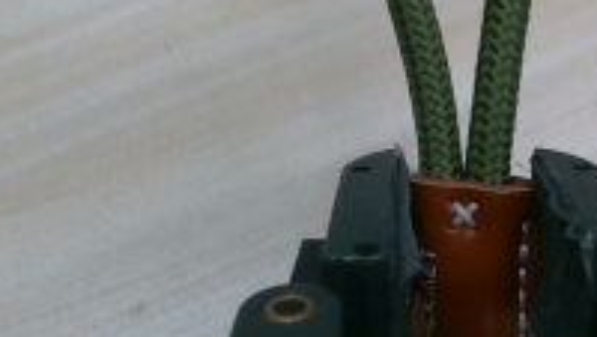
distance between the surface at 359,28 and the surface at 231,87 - 4 cm
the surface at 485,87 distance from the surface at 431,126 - 1 cm
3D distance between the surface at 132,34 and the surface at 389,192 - 12 cm
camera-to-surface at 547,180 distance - 9 cm
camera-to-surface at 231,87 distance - 17 cm
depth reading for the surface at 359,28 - 18 cm
